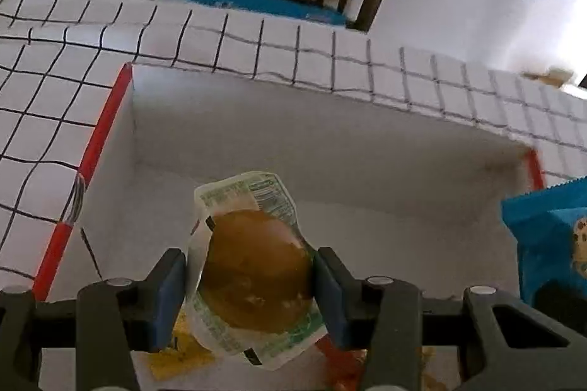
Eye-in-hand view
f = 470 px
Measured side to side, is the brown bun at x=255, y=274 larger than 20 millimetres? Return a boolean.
True
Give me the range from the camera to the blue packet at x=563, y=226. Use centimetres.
Around 14.5 centimetres
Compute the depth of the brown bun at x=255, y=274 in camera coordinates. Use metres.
Around 0.127 metres
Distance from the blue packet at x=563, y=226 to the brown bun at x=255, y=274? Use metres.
Around 0.117 metres
